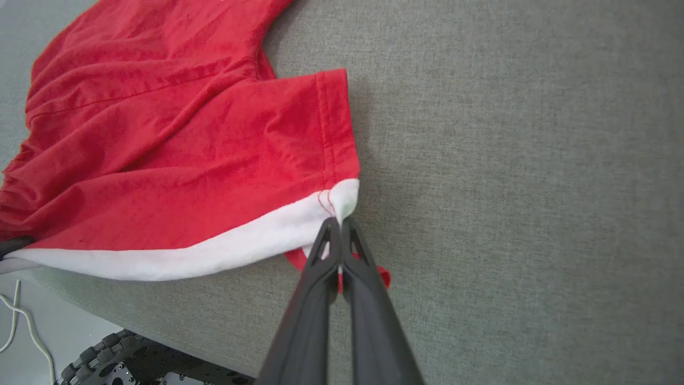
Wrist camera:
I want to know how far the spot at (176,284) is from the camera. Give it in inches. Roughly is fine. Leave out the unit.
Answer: 7
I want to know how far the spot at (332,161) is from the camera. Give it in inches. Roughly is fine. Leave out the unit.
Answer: 6
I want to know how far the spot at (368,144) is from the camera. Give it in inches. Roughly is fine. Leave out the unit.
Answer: 7
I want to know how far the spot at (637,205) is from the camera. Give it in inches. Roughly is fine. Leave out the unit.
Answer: 5
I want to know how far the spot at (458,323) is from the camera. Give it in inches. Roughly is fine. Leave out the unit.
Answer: 6
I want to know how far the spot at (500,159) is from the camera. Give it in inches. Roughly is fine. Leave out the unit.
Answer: 6
